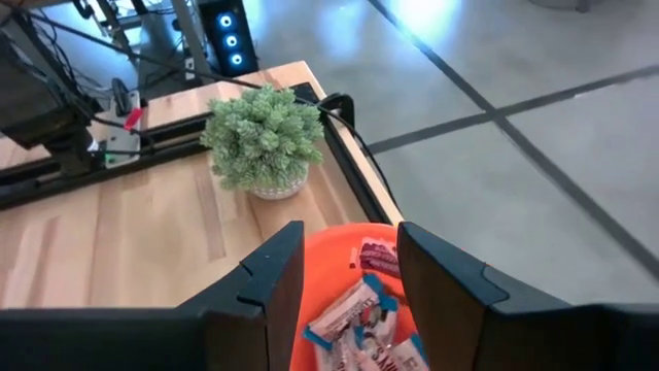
From the fingertips, the distance to the fuzzy plant comes to 28 centimeters.
